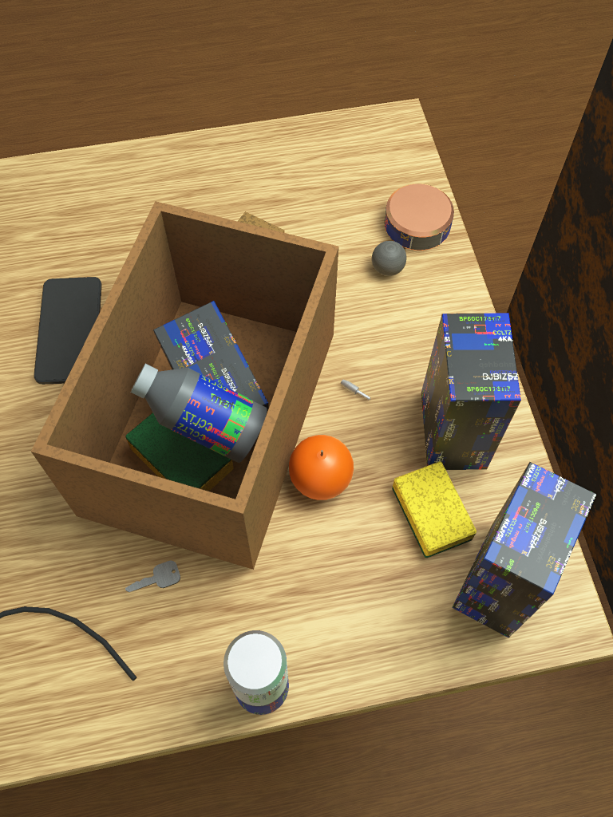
Now determine: the ball @ x=389, y=258 or the can @ x=257, y=671, which is farther from the camera?
Answer: the ball
Now determine: the point at x=466, y=309 or the point at x=569, y=635, which is farther from the camera?
Answer: the point at x=466, y=309
Now determine: the plug @ x=353, y=388 or the point at x=77, y=754, which is farther from the camera?
Answer: the plug @ x=353, y=388
